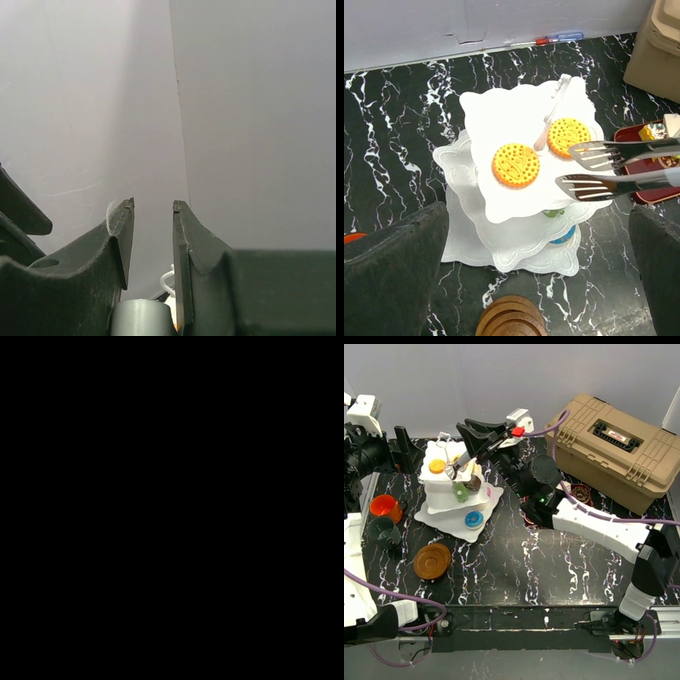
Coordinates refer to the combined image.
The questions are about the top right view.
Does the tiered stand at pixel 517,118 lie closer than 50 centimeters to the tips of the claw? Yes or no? Yes.
